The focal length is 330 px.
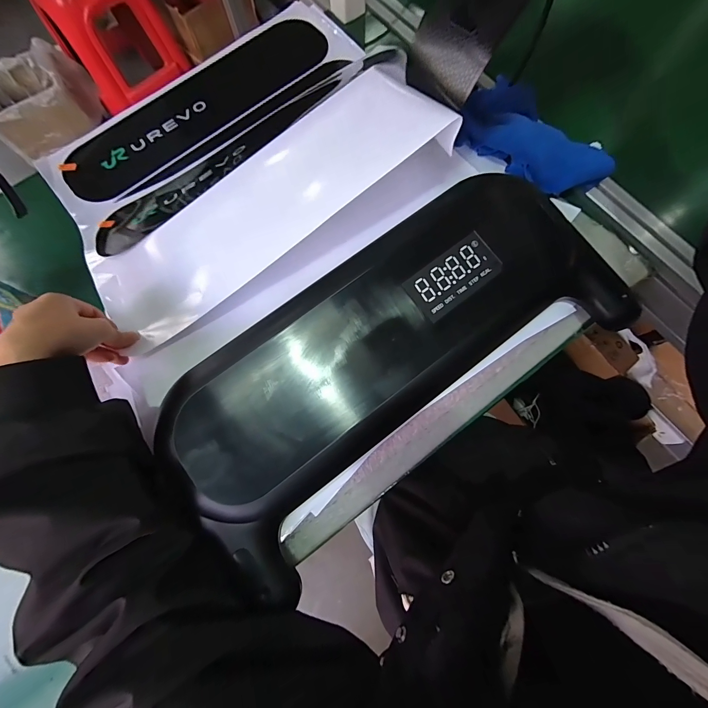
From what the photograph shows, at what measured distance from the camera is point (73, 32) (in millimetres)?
1069

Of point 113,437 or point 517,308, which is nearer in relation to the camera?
point 113,437

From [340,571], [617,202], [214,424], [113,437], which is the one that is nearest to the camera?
[113,437]

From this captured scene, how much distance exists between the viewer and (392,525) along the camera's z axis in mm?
482

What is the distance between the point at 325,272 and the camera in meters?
0.342

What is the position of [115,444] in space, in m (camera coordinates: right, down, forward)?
(-0.175, 0.066, 0.239)

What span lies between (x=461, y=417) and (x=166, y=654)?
0.295 meters

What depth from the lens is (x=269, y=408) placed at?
0.296 meters

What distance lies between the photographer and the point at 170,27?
4.011ft

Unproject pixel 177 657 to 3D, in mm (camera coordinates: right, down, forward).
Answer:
(-113, 194, 209)

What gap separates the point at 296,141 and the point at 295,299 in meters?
0.171

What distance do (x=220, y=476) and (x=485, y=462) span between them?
1.172 ft

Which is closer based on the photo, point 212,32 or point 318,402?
point 318,402

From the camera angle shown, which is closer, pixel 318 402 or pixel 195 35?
pixel 318 402

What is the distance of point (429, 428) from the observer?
33.3 cm

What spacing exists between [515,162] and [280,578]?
20.16 inches

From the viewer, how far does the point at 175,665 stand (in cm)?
20.7

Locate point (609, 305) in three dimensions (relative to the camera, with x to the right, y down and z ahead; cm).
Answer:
(26.3, -5.0, 33.7)

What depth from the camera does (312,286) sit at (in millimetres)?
340

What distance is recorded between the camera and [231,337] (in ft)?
1.069

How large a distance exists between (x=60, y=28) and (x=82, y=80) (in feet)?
0.741

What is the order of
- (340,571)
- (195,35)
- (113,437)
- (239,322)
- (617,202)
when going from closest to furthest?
(113,437), (239,322), (617,202), (340,571), (195,35)

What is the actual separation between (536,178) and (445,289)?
0.208 meters
